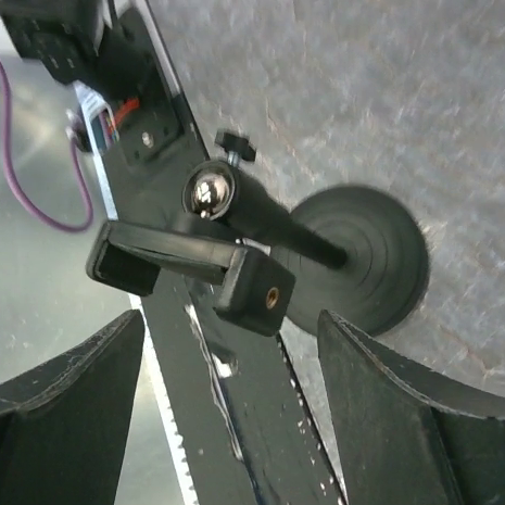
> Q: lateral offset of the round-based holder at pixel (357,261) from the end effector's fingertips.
right by 9 cm
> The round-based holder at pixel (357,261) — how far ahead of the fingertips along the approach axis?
11 cm
